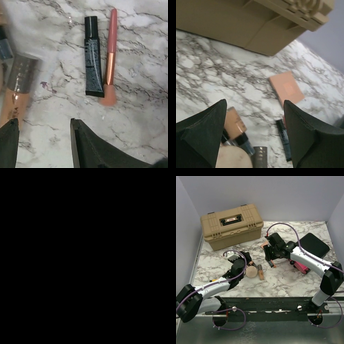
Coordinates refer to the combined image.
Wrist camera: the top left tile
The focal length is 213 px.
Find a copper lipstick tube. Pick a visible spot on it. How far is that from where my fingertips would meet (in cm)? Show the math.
Where the fingertips would meet: pixel (45, 124), depth ≈ 14.9 cm
Copper lipstick tube: pixel (17, 92), depth ≈ 26.8 cm
Forward = object depth - fingertip depth = 26.8 - 14.9 = 11.9 cm
Right of the fingertips ≈ -4.0 cm
Down from the fingertips ≈ -2.5 cm
Straight-line distance = √(forward² + right² + down²) = √(11.9² + (-4.0)² + (-2.5)²) = 12.8 cm
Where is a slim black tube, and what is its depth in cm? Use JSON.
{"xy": [93, 56], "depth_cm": 25.2}
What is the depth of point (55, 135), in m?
0.306
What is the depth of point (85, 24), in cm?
24.9
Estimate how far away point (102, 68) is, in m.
0.271
